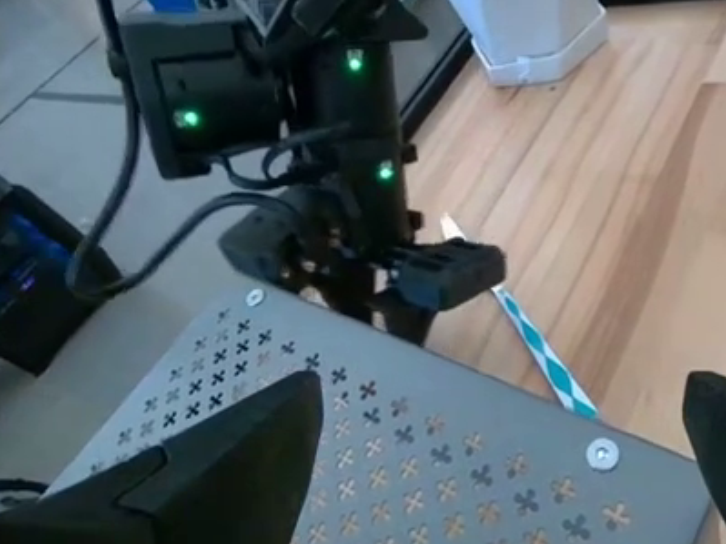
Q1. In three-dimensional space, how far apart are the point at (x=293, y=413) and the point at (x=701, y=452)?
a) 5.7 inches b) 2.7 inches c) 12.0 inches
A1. b

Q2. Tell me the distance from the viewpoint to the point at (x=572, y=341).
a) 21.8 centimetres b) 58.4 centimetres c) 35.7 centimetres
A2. c

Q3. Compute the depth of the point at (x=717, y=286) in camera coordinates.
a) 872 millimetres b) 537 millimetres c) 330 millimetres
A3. c

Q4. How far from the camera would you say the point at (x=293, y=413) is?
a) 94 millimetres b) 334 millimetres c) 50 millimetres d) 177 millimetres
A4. a

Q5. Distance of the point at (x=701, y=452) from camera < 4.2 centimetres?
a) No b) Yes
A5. a

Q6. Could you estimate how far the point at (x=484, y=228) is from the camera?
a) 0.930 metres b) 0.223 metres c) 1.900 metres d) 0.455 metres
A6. d

